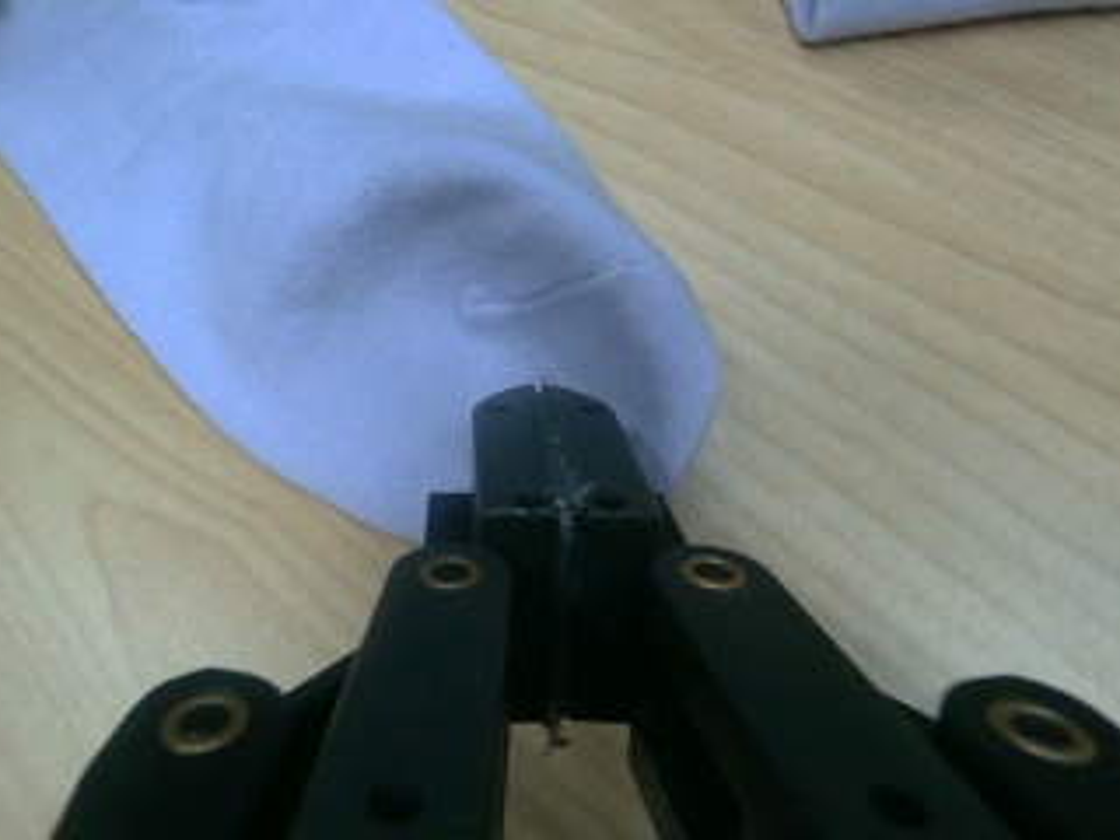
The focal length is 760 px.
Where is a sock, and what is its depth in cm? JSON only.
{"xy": [351, 236], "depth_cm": 11.4}
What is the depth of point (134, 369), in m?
0.128
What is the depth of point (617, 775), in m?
0.093
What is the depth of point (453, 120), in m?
0.119
